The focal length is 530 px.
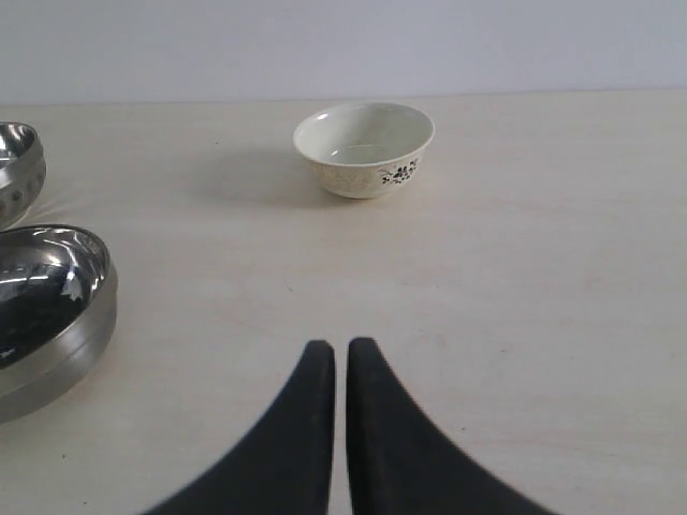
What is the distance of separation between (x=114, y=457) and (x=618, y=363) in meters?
0.294

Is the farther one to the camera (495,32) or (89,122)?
(89,122)

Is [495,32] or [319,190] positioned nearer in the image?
[319,190]

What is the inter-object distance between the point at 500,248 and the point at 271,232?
0.190m

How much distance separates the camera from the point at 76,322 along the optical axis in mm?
306

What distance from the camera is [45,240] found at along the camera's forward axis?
14.00 inches

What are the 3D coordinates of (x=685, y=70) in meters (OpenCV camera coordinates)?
(0.387, -0.186, 0.602)

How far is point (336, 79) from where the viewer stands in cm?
66.3

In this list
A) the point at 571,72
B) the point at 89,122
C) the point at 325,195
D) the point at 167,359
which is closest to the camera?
the point at 167,359

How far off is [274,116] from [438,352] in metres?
0.414

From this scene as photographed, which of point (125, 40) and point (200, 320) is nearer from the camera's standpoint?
point (200, 320)

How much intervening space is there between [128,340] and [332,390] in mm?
316

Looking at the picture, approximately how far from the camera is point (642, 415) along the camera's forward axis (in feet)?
0.944

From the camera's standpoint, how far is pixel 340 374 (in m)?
0.102

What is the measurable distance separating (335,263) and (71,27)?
50.1 centimetres

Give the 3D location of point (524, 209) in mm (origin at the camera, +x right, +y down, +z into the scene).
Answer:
(154, -21, 449)

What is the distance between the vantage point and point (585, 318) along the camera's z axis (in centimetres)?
34.7

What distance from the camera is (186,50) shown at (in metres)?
0.665

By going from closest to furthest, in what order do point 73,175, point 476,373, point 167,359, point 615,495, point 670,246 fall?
point 615,495
point 476,373
point 167,359
point 670,246
point 73,175

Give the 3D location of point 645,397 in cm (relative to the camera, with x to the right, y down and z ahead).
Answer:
(16.9, 9.1, 29.7)

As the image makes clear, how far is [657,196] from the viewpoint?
447 millimetres

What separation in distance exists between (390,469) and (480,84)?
0.633 m

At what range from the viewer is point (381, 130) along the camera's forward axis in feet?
1.699
